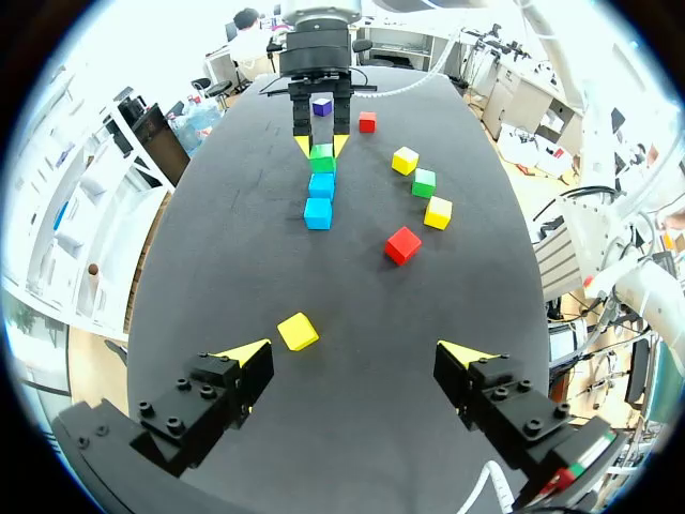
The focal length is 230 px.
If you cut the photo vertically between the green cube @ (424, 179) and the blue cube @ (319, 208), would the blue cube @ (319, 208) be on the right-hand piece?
no
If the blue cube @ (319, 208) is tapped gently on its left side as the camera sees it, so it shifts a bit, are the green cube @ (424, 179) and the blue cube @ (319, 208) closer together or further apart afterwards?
closer together
